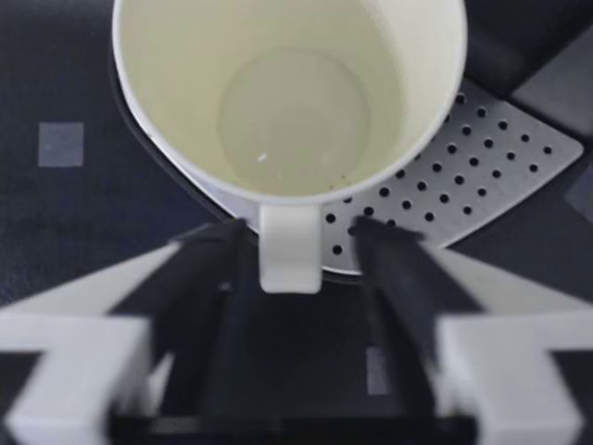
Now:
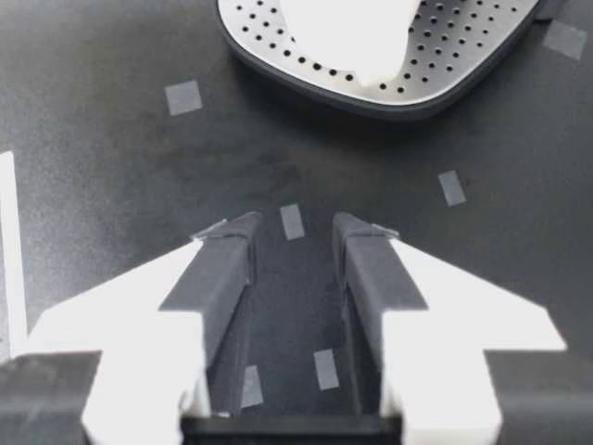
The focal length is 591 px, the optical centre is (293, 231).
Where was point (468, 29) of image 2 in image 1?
[460, 178]
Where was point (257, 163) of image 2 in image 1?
hidden
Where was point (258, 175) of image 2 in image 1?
hidden
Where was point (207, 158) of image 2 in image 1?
[71, 243]
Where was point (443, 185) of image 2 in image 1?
[368, 363]
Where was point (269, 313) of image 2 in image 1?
out of view
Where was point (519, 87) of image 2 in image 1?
[511, 251]
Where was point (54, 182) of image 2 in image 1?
out of view
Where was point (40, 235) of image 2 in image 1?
out of view
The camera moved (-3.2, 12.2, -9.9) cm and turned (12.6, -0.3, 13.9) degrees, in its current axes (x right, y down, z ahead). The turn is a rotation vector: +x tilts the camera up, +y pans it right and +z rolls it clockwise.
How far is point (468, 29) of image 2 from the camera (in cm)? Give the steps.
Match in image 1: (460, 178)
Lens distortion: small
Without the rotation = (460, 178) rotated by (-12.6, 0.3, -13.9) degrees = (461, 268)
Shift in y = 268 - 29 = 239 px
Pixels from centre = 268 - 231 = 37 px
Depth = (focal length * move down - pixels from centre * move ahead) / shift = (591 * 12.2 - 37 * (-9.9)) / 239 = (7210.2 - (-366.3)) / 239 = 7576.5 / 239 = 31.7 cm
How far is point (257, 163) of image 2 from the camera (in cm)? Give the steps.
Match in image 1: hidden, so can't triangulate
Depth by eye ≈ 33.5 cm
